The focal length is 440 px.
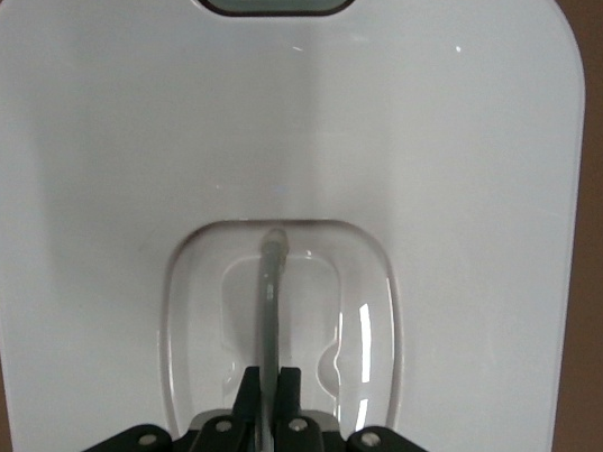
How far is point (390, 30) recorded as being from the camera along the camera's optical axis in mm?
165

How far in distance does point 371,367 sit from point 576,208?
109 mm

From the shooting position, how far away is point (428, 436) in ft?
0.600

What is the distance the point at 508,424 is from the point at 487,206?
3.95 inches

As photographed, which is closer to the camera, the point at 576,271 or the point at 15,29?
the point at 15,29

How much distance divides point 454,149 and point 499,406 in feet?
0.380

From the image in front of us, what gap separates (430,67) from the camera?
0.164 m

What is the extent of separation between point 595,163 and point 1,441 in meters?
0.284

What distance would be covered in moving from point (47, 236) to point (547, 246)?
0.201 m

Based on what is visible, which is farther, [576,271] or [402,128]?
[576,271]

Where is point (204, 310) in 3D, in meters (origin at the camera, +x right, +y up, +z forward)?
(-0.039, -0.034, 0.175)

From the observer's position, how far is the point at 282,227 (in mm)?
171

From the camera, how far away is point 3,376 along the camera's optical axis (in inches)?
7.26

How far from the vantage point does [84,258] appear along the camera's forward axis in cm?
17.0

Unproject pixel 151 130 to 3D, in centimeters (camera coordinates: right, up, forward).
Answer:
(-5.6, 3.6, 16.4)

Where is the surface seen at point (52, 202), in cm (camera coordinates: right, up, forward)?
(-9.6, 0.9, 16.6)

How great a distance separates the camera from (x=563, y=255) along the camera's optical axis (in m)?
0.181

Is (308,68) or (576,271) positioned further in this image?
(576,271)

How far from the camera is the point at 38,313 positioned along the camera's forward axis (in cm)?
17.1

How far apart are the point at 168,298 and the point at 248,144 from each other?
7.0cm

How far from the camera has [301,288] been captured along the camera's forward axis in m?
0.172
